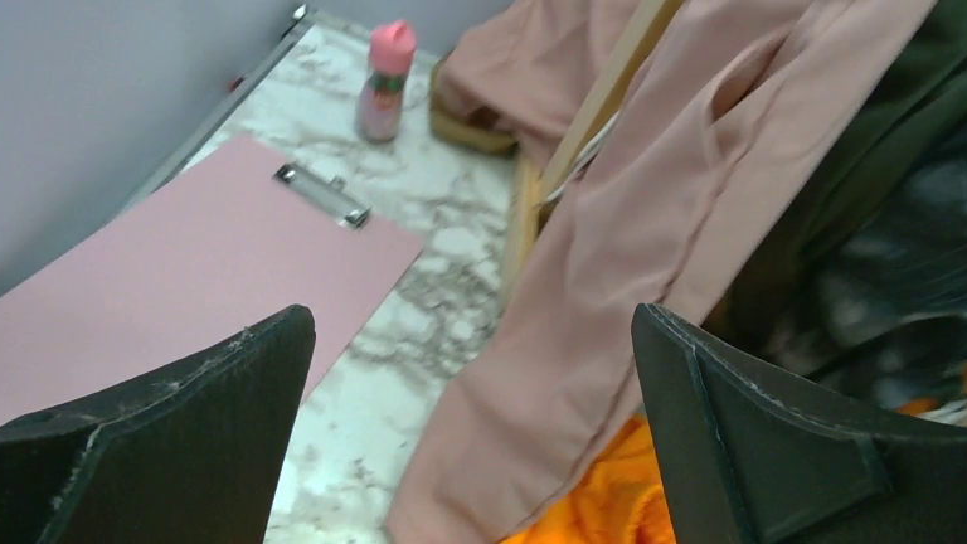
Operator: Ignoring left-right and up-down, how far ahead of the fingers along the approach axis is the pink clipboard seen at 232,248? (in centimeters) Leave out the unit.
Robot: 22.0
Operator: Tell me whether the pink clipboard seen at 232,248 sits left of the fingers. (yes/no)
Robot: Yes.
